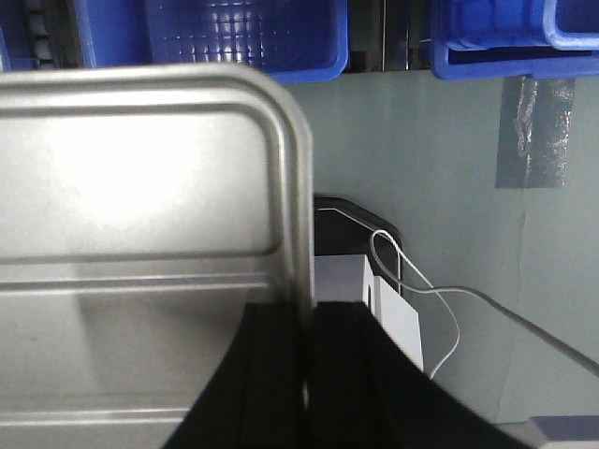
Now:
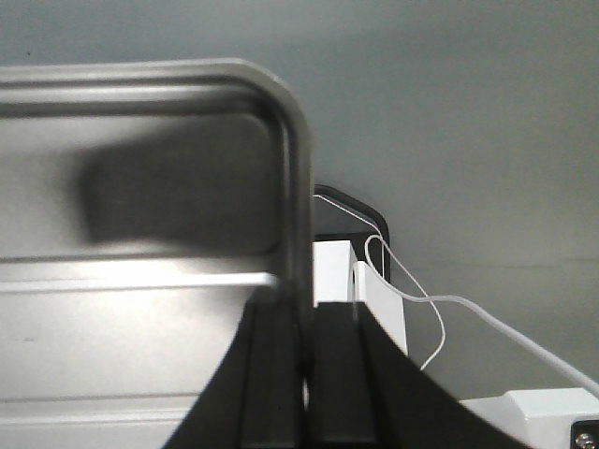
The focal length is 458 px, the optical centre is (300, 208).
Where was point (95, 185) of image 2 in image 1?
hidden
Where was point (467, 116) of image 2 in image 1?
[495, 131]
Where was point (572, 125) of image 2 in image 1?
out of view
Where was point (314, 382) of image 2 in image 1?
on the gripper
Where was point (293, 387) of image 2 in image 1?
on the gripper
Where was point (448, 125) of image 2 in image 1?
[475, 140]
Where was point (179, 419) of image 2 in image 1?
hidden
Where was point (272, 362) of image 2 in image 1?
on the gripper
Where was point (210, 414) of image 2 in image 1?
on the gripper
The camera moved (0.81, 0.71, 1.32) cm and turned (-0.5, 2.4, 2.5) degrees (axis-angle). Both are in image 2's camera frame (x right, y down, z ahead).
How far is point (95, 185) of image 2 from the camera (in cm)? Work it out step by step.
Same point in image 1: hidden, so can't triangulate
Estimated depth ≈ 14.5 cm
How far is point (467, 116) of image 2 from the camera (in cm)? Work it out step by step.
Same point in image 1: (495, 131)
Lens distortion: small
Corrected for the turn = (495, 131) rotated by (0.5, -2.4, -2.5) degrees = (469, 120)
Disparity in y = 120 - 116 = 4 px, too small to triangulate
Estimated depth ≈ 95.1 cm
